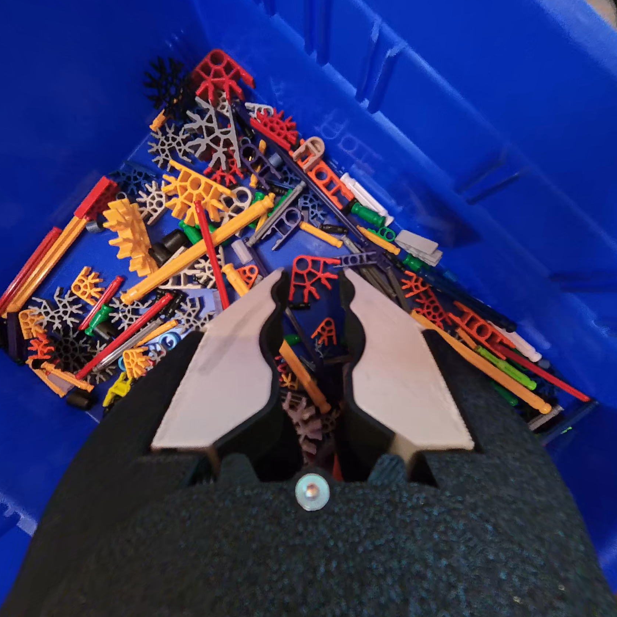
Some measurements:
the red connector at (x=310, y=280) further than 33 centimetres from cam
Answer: No.
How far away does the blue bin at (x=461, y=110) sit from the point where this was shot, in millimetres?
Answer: 77 millimetres.
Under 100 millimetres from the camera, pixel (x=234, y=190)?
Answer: No.
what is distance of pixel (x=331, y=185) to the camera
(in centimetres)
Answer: 15.0 centimetres.
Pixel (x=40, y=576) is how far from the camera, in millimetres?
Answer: 47 millimetres.
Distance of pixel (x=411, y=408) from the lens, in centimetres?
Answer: 6.9 centimetres.
